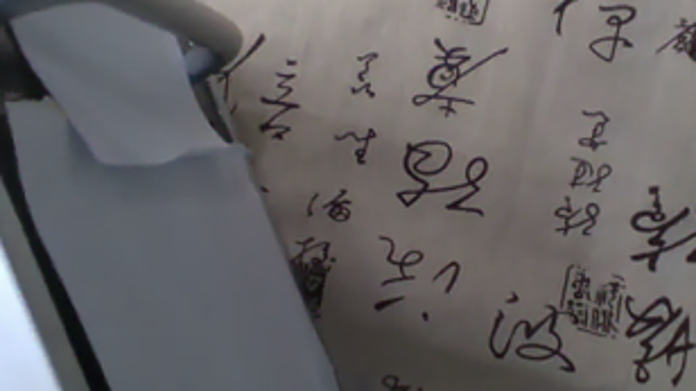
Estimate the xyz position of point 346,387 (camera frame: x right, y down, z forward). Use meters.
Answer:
(-0.001, 0.090, 0.478)

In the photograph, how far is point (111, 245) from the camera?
271 millimetres

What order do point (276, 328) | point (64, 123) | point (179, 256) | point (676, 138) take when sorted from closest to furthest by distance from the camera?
point (64, 123)
point (179, 256)
point (276, 328)
point (676, 138)

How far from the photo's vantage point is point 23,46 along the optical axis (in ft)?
0.899

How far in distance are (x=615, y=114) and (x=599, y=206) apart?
0.141 feet

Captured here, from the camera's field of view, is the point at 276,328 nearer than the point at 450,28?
Yes

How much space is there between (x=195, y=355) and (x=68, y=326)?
0.063m

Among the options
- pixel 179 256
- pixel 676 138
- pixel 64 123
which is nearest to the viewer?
pixel 64 123

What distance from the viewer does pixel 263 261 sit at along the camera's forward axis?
0.405 meters

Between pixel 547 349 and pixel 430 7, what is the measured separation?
0.544 ft

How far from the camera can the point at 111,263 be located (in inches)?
10.47

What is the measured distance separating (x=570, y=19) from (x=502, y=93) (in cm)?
4.6

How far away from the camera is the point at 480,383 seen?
0.465m

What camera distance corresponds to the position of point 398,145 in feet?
1.556

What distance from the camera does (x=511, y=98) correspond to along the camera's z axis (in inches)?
18.35

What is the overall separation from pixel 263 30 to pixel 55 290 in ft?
0.874

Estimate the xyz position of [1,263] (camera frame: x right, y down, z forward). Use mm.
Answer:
(-73, 14, 222)

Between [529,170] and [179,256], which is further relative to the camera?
[529,170]

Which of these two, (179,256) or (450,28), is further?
(450,28)

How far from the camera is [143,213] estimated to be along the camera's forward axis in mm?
302

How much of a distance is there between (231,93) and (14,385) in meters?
0.278

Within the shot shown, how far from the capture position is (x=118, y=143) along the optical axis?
303 millimetres

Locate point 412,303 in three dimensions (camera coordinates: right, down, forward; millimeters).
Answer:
(30, 50, 468)
